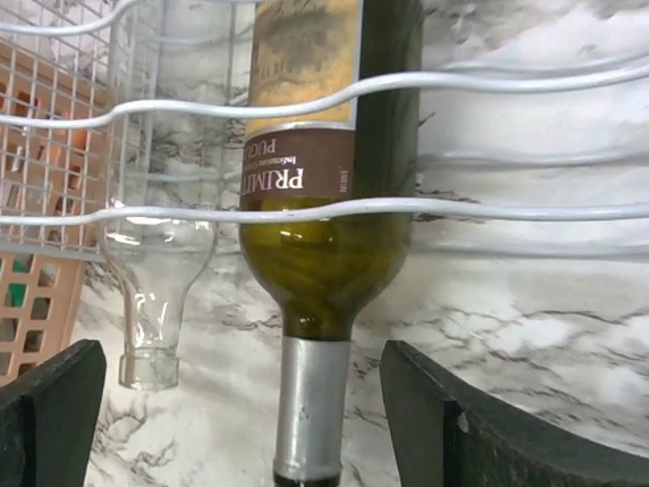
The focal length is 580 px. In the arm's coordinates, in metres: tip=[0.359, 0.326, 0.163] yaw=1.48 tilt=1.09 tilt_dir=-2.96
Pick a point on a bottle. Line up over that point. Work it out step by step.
Bottle: pixel (337, 36)
Spot straight below the gripper: (390, 359)
Offset right in the picture: about 0.008 m, ignoring height (the point only appears left of the landing spot because of the viewpoint)
Offset up in the picture: about 0.119 m
Picture right, in the arm's axes = (cos(yaw), sin(yaw)) = (cos(1.48), sin(1.48)) = (0.091, 0.996)
Picture up, in the arm's axes = (-sin(yaw), cos(yaw)) = (-0.996, 0.091)
Move = offset right * picture right + offset up * picture up = 0.008 * (0.091, 0.996) + 0.119 * (-0.996, 0.091) = (-0.118, 0.019) m
Goal = tip + move = (0.359, 0.326) + (-0.118, 0.019) = (0.241, 0.345) m
Distance to move = sqrt((-0.118)^2 + 0.019^2) = 0.120 m
Lined up to begin with (within 0.02 m)? 0.120 >= 0.02, so no
